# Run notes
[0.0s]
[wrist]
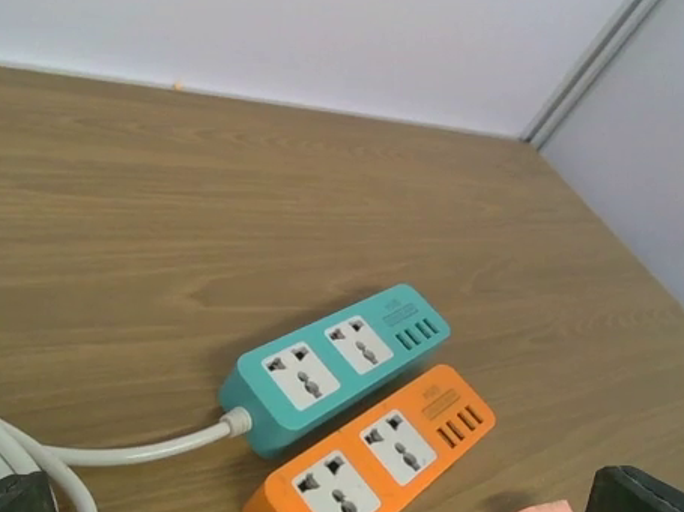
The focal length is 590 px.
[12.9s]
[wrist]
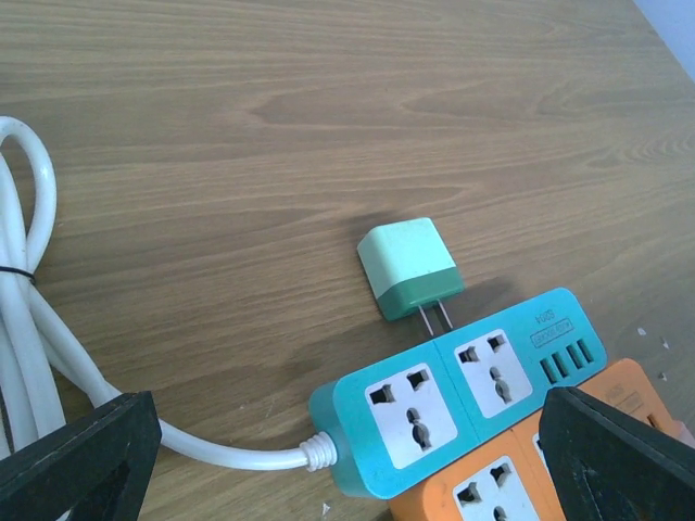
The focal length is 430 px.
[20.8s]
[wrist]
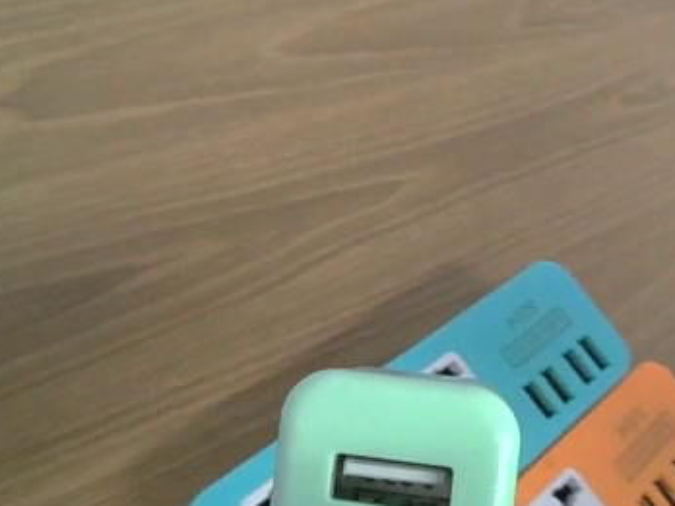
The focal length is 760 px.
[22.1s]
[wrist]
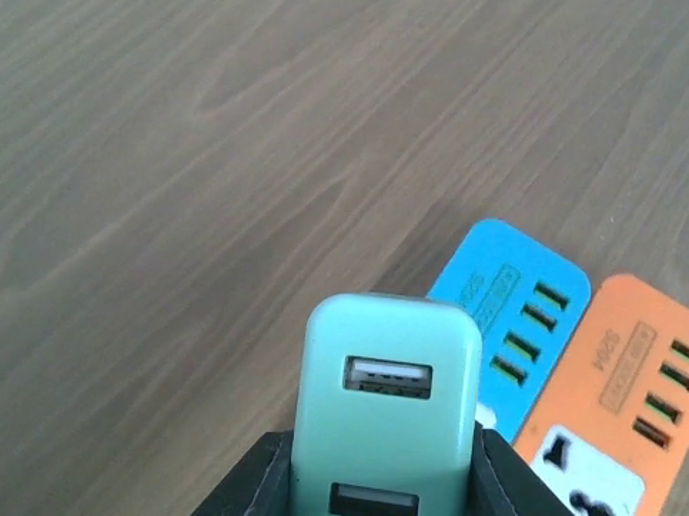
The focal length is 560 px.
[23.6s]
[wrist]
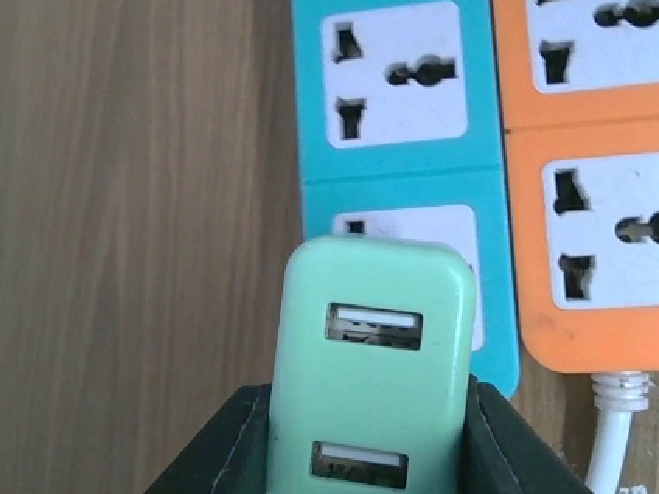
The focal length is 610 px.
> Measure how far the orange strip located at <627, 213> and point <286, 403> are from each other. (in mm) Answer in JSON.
{"value_mm": 92}
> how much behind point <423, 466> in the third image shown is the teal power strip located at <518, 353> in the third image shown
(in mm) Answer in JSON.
{"value_mm": 161}
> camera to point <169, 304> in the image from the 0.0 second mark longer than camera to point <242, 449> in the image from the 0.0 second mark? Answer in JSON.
{"value": true}
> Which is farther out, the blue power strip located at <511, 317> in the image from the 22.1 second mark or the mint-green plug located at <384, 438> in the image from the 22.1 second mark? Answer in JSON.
{"value": "blue power strip"}
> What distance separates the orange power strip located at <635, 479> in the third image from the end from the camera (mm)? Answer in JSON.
{"value_mm": 227}
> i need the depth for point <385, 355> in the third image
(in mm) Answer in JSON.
{"value_mm": 256}
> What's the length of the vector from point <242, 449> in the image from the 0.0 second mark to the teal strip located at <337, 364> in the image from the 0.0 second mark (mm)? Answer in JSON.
{"value_mm": 69}
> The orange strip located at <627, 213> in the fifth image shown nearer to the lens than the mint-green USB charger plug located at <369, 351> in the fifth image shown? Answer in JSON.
{"value": false}
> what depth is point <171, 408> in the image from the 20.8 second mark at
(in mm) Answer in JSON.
{"value_mm": 221}
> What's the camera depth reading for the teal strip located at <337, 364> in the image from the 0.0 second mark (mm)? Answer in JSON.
{"value_mm": 323}
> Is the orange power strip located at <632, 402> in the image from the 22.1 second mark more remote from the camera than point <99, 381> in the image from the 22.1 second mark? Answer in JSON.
{"value": false}
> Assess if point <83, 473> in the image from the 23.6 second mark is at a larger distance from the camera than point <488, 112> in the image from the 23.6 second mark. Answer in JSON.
{"value": true}
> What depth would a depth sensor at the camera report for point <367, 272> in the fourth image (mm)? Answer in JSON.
{"value_mm": 226}
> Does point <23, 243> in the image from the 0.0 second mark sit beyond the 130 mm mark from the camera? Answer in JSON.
{"value": true}
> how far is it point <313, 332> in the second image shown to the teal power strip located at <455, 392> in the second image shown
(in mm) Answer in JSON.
{"value_mm": 71}
